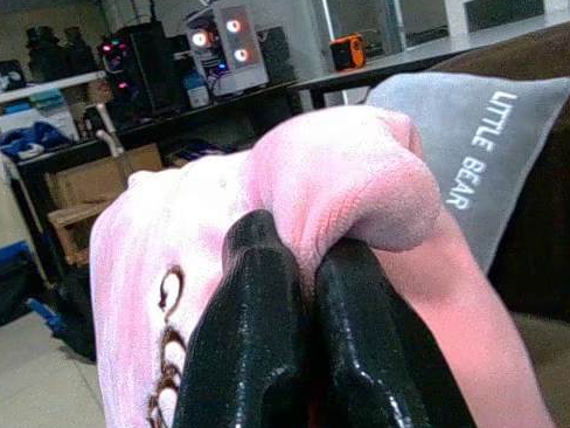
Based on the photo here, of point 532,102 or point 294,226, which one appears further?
point 532,102

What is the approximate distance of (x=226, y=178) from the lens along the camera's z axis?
139mm

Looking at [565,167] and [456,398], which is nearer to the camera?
[456,398]

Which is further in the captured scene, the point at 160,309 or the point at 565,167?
the point at 565,167

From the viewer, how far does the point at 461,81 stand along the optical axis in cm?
58.3

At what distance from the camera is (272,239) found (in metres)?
0.083

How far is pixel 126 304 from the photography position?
164 mm

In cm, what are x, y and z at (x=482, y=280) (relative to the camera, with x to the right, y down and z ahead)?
(5.1, 1.7, 12.6)

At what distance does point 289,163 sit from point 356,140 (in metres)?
0.014

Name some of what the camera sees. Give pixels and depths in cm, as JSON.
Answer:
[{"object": "pink fabric", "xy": [348, 187], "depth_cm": 7.9}]

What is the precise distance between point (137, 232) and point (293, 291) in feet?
0.424

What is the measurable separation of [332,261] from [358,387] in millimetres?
22

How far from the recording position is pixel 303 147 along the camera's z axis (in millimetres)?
93

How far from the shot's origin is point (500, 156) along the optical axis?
1.768ft

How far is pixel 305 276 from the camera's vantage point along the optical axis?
7.9 cm

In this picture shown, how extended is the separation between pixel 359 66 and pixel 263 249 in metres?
1.176

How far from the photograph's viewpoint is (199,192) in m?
0.149

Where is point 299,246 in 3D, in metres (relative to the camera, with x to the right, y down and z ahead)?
(0.002, 0.005, 0.080)
